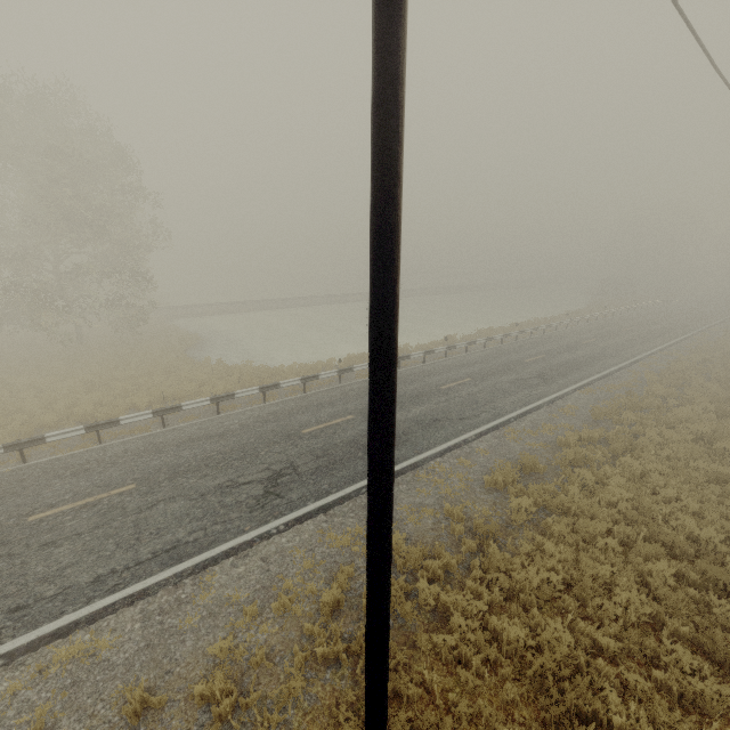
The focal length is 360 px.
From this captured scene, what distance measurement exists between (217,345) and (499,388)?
2124 centimetres

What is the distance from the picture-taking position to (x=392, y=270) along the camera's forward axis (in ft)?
9.27

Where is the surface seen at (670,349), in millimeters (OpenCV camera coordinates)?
(21081, -1064, 25219)

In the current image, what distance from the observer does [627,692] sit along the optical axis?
5676mm

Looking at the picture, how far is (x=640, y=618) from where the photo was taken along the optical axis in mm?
6715

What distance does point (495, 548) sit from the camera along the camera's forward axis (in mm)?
7645

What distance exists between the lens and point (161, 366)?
21312 millimetres

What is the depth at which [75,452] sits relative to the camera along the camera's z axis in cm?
1208

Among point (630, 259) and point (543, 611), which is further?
point (630, 259)

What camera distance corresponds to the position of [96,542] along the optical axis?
320 inches

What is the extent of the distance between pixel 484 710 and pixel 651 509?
6778 millimetres

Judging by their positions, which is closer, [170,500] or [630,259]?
[170,500]

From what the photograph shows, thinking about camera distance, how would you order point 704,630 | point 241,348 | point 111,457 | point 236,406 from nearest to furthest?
point 704,630, point 111,457, point 236,406, point 241,348

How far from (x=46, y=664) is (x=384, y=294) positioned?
26.9ft

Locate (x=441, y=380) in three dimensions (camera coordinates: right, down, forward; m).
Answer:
(3.90, 0.78, 18.47)

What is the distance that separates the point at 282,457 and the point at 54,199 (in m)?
23.5

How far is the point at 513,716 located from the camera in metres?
5.39

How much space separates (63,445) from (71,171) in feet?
56.8

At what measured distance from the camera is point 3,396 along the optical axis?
17.0m

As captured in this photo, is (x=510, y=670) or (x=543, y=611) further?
(x=543, y=611)

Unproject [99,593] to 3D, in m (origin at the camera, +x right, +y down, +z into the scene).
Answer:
(-5.07, 4.37, 6.98)

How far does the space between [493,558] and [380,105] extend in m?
7.99

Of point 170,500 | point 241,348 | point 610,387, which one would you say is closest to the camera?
point 170,500
